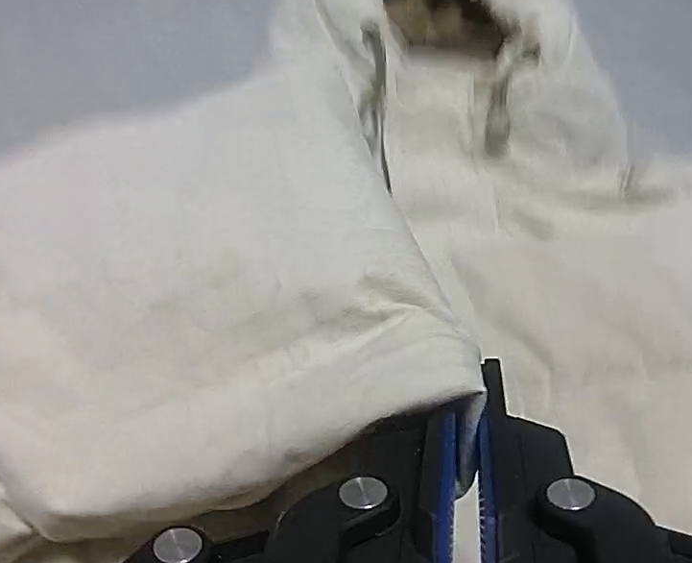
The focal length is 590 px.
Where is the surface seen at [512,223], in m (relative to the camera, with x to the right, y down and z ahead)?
(0.095, -0.033, 0.328)

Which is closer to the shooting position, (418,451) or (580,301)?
(418,451)

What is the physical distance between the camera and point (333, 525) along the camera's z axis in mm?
71

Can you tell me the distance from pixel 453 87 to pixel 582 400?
0.206 metres

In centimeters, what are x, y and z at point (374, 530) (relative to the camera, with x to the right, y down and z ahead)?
(0.3, 3.3, 7.3)

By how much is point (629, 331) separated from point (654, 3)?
0.668 metres

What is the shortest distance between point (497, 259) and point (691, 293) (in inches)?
4.34

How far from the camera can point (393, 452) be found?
9.0cm

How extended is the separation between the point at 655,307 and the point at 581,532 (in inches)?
9.73

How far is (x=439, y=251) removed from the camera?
1.017ft

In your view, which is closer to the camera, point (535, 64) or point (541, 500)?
point (541, 500)

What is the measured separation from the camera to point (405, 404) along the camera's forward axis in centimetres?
10.5

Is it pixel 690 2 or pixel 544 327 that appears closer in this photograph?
pixel 544 327

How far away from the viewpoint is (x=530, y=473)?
8.1 centimetres

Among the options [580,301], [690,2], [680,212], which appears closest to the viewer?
[580,301]

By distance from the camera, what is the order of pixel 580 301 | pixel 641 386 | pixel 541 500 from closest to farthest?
1. pixel 541 500
2. pixel 641 386
3. pixel 580 301

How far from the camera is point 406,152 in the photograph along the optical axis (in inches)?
13.19

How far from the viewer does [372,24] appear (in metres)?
0.350

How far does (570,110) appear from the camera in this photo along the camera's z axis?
0.343 m

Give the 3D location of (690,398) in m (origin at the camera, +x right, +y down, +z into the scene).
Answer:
(0.159, 0.059, 0.241)

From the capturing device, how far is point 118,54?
0.451 metres

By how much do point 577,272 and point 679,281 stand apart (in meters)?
0.060
